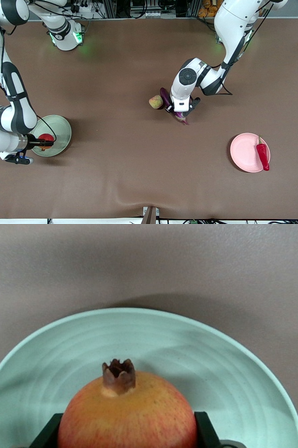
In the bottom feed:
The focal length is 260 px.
**Question:** How far off is the fruit seen at [126, 435] from whoever took this picture? Round it. Spell it out.
**Answer:** eleven centimetres

**Question:** What's nearer the camera in this picture, point [251, 264] or point [87, 407]?
**Answer:** point [87, 407]

**Question:** Quick one: depth of the plate seen at [220, 360]? Round it. Spell it out.
**Answer:** seventeen centimetres

**Question:** Please tell me the depth of point [32, 386] as seen from the camera. Round it. Spell it out.
**Answer:** nineteen centimetres

